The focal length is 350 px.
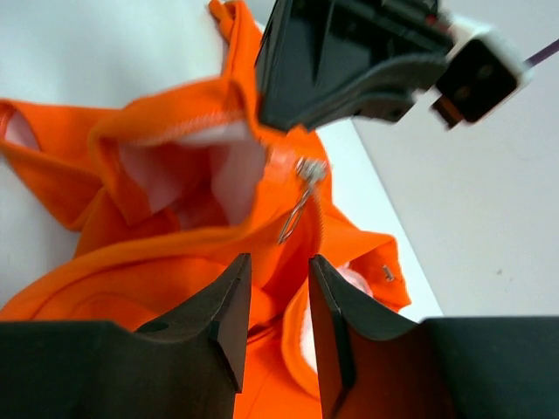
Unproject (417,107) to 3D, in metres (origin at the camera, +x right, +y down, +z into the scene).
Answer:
(0.297, -0.239, 0.770)

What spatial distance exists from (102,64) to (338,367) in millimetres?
439

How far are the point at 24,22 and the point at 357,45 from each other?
14.26 inches

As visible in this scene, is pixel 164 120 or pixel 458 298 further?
pixel 458 298

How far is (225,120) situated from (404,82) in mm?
112

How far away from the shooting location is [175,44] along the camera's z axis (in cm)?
51.6

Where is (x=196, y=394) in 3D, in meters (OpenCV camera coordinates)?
(-0.016, 0.033, 0.062)

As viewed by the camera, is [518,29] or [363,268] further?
[518,29]

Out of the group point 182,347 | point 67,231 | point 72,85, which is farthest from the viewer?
point 72,85

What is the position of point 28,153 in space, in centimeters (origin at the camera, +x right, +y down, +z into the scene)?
(-20.2, -4.8, 26.7)

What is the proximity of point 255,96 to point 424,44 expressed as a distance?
10.8 cm

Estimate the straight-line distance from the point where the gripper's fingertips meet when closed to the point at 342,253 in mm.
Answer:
282

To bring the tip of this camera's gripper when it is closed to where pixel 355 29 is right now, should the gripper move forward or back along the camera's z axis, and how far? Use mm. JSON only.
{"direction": "forward", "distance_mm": 31}

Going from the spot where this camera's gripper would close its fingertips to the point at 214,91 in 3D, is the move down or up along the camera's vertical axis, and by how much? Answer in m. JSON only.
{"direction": "up", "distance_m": 0.073}

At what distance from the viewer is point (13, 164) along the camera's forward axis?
0.268 m

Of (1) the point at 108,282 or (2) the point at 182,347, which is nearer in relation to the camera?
(2) the point at 182,347

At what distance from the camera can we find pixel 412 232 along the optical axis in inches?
30.18

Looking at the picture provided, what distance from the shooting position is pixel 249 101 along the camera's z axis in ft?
0.464

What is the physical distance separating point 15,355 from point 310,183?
0.125 m

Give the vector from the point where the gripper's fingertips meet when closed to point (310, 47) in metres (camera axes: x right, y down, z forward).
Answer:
(0.015, -0.102, 0.018)

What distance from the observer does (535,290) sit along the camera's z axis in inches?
23.85

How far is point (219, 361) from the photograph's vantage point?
81 mm

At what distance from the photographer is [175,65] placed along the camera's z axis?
489 millimetres

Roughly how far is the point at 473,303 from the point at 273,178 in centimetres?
68.1

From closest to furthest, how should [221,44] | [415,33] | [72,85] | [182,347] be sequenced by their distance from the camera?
1. [182,347]
2. [415,33]
3. [72,85]
4. [221,44]

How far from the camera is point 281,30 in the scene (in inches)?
6.29

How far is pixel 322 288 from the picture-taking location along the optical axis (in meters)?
0.108
